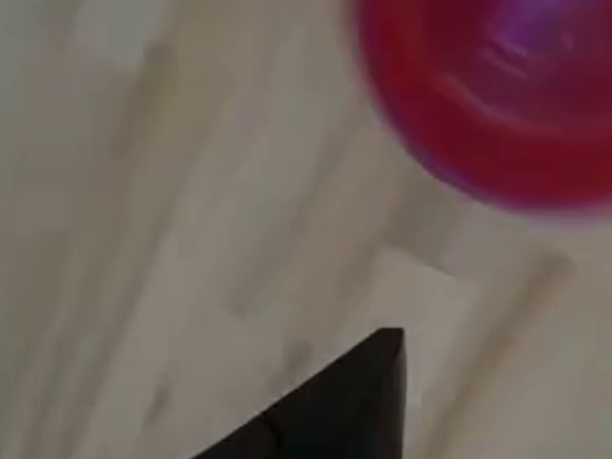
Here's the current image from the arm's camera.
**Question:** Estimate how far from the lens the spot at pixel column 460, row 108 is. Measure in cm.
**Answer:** ~22.1cm

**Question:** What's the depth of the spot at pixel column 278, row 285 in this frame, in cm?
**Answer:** ~27.1cm

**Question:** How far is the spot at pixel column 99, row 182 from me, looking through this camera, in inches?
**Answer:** ~10.3in

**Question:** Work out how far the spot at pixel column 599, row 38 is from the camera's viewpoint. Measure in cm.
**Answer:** ~21.1cm

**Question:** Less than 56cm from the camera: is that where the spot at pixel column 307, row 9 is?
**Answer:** yes

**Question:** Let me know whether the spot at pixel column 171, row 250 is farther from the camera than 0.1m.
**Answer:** yes

